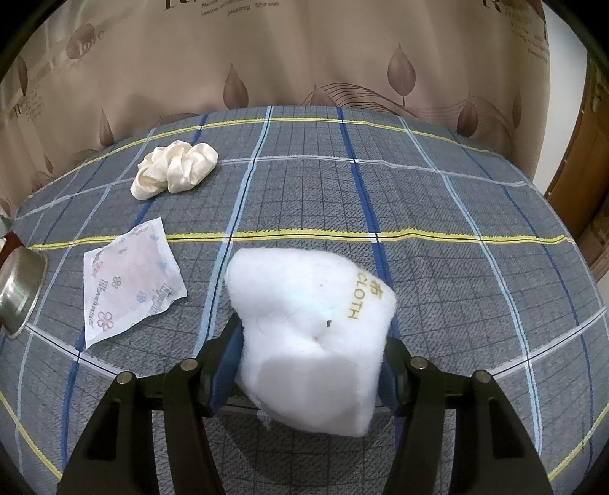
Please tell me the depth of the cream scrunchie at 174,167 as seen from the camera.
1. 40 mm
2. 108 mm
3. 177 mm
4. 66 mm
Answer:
3
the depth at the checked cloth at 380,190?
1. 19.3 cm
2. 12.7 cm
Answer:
1
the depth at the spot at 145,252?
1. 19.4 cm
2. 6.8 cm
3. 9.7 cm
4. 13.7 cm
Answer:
4
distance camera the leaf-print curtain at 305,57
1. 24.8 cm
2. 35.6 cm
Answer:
1
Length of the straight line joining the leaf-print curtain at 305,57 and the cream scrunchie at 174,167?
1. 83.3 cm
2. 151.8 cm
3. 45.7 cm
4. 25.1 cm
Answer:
4
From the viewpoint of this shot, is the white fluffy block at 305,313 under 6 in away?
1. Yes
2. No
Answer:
1
